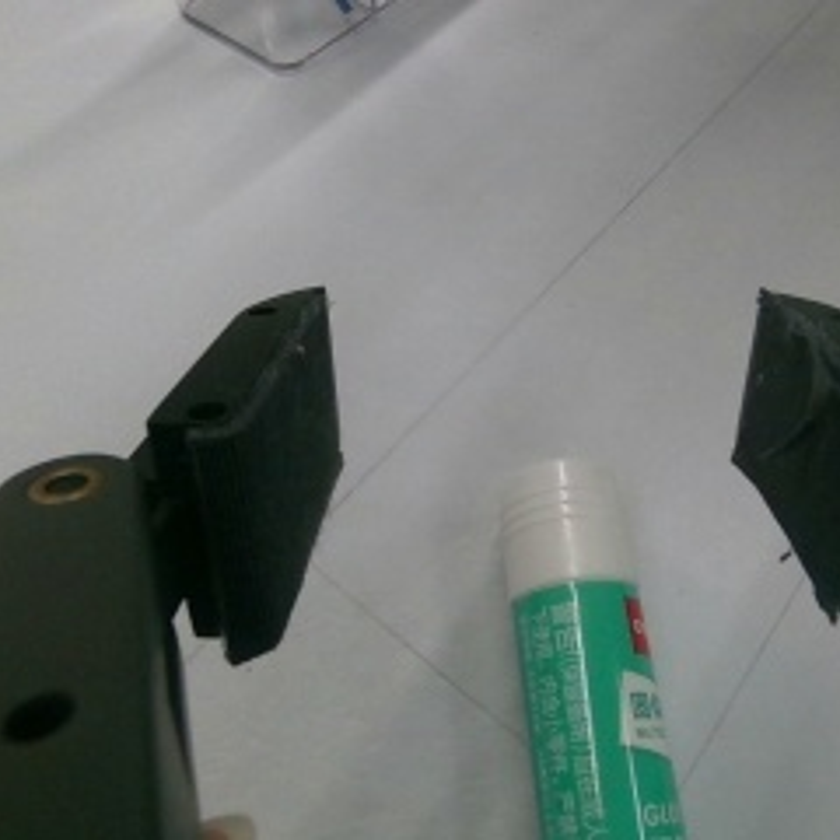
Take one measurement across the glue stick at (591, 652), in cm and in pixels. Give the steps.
Physical size ≈ 2.3 cm
Edges: (519, 663), (648, 645)
Size in the image = sqrt((648 - 519)^2 + (663 - 645)^2) = 130 px
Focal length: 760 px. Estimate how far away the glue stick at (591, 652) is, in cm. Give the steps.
Distance from the camera = focal length * physical size / size in the image = 760 * 2.3 / 130 = 13.4 cm
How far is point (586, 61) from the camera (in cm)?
25.6
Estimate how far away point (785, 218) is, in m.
0.220
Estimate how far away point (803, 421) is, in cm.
9.6
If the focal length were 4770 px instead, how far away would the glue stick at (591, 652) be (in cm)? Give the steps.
Distance from the camera = focal length * physical size / size in the image = 4770 * 2.3 / 130 = 84.4 cm
